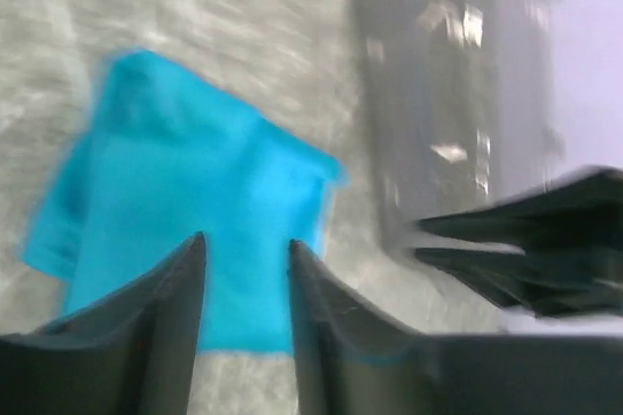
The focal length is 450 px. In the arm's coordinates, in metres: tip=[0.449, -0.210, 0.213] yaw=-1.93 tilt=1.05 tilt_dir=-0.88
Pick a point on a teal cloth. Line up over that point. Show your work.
Teal cloth: at (176, 159)
Where the gripper would land: (66, 212)
Error right in the image: about 0.075 m
Error up in the image: about 0.038 m
Image right, in the arm's axes = (cos(yaw), sin(yaw)) = (cos(-1.93), sin(-1.93)) = (-0.352, -0.936)
Image up, in the arm's axes = (-sin(yaw), cos(yaw)) = (0.936, -0.352)
Move = error right * image right + error up * image up = 0.075 * (-0.352, -0.936) + 0.038 * (0.936, -0.352) = (0.009, -0.084) m
Target = tip + move = (0.449, -0.210) + (0.009, -0.084) = (0.458, -0.294) m
Length of the move = sqrt(0.009^2 + (-0.084)^2) = 0.084 m
Lined up before the move (within 0.02 m)? 0.084 >= 0.02, so no
